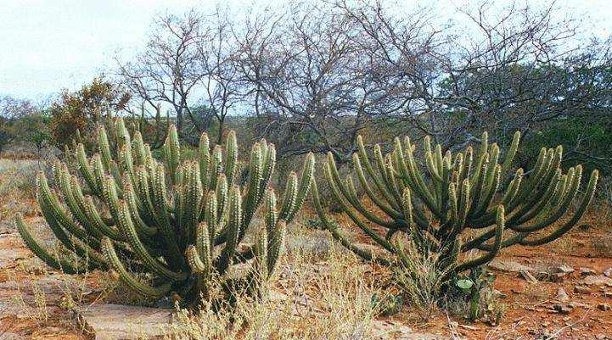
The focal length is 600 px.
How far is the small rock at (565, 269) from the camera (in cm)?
608.2
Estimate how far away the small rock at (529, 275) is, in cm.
598.0
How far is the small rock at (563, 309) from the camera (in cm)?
495.3
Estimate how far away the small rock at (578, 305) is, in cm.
509.8
